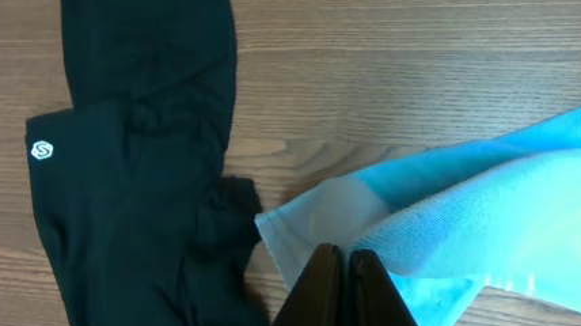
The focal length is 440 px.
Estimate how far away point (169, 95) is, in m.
0.42
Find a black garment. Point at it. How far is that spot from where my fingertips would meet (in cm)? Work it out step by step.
Where the fingertips would meet: at (345, 267), depth ≈ 9.5 cm
Black garment: at (150, 238), depth ≈ 39.2 cm
Ahead = object depth - fingertip depth = 39.2 - 9.5 = 29.7 cm
Right of the fingertips ≈ -17.7 cm
Down from the fingertips ≈ 8.0 cm
Total distance = √(ahead² + right² + down²) = √(29.7² + (-17.7)² + 8.0²) = 35.5 cm
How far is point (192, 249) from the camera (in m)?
0.38
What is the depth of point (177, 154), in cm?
40.8
